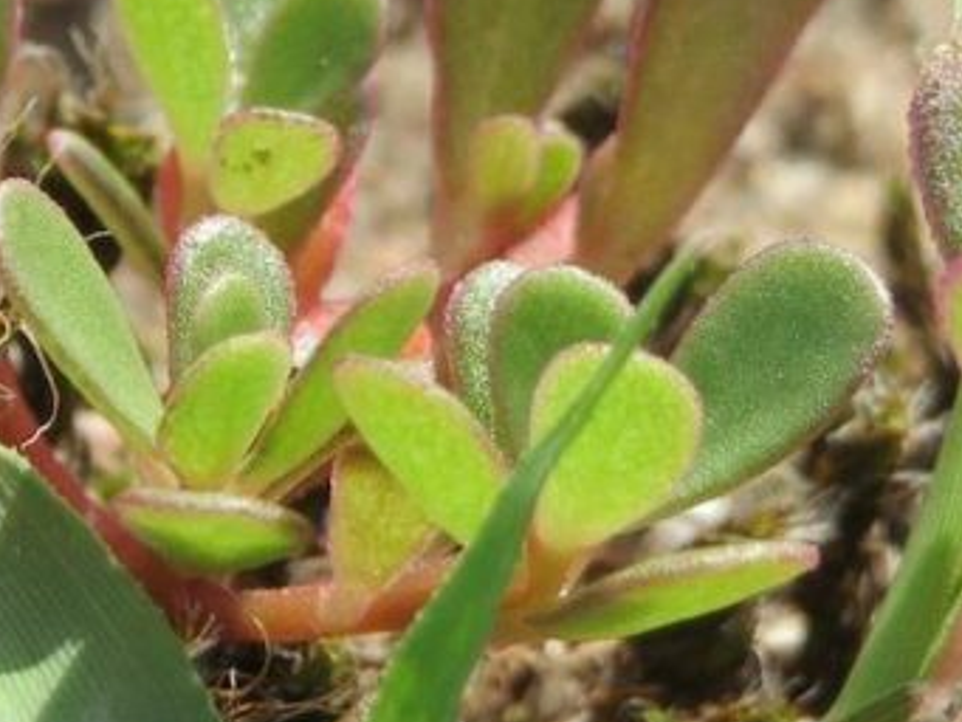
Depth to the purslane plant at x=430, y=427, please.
The purslane plant at x=430, y=427 sits about 11.1cm away.
